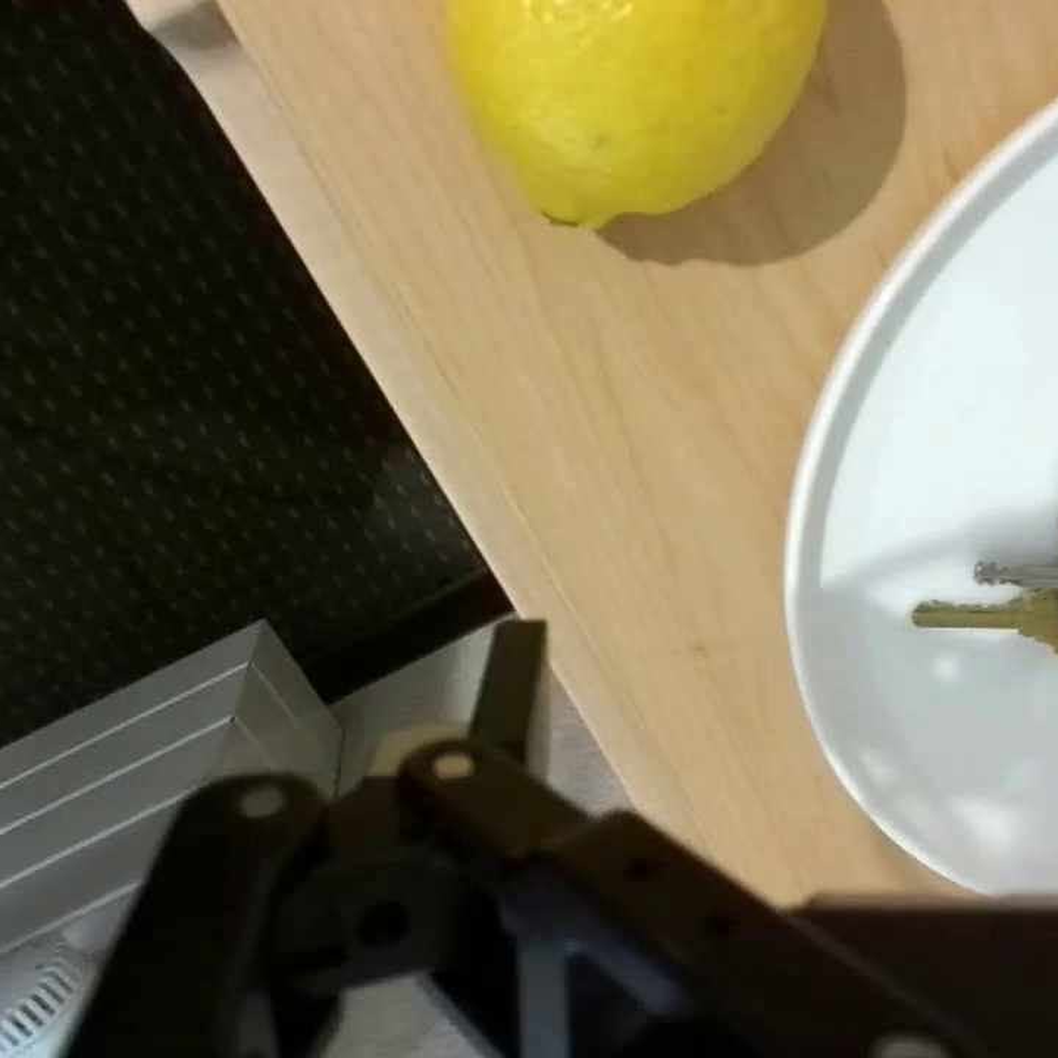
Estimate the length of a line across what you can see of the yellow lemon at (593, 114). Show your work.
Physical size ≈ 5.9 cm
Edges: (469, 114), (788, 114)
Apparent size = 788 - 469 = 319 px
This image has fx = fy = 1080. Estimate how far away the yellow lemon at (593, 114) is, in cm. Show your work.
Depth = focal length × physical size / apparent size = 1080 × 5.9 / 319 = 20.0 cm
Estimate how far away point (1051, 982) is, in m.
0.087
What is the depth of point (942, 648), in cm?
30.1
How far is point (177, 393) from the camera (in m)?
0.979
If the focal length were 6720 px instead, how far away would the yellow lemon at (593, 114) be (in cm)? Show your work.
Depth = focal length × physical size / apparent size = 6720 × 5.9 / 319 = 124.3 cm
